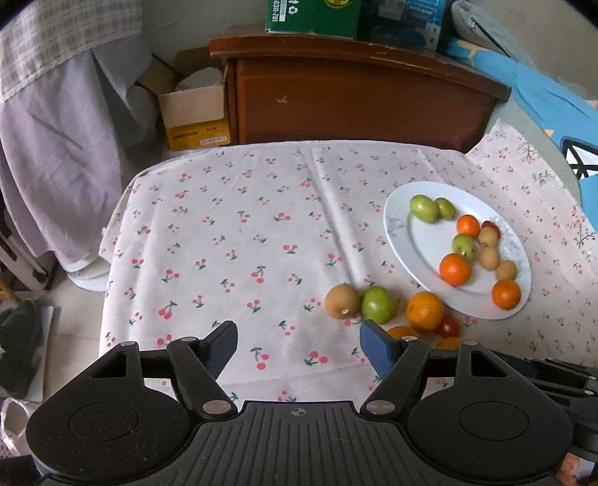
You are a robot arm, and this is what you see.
Judging by the image, how wide do you think the green fruit near [378, 307] is (meters)?
Around 0.027 meters
depth check: the cherry-print cloth vs the green fruit near [378, 307], which is farther
The cherry-print cloth
